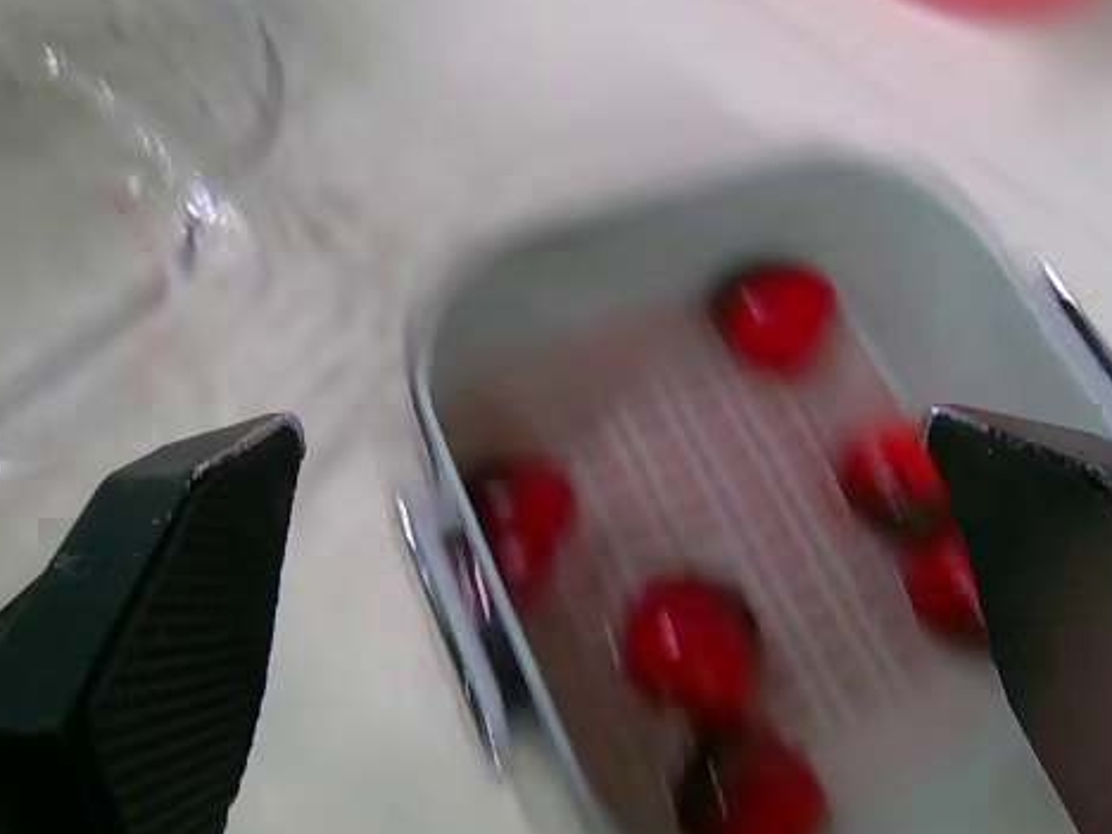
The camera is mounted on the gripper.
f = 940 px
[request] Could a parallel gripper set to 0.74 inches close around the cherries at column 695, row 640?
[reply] No.
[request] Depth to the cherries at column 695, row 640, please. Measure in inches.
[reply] Looks like 8.0 inches.
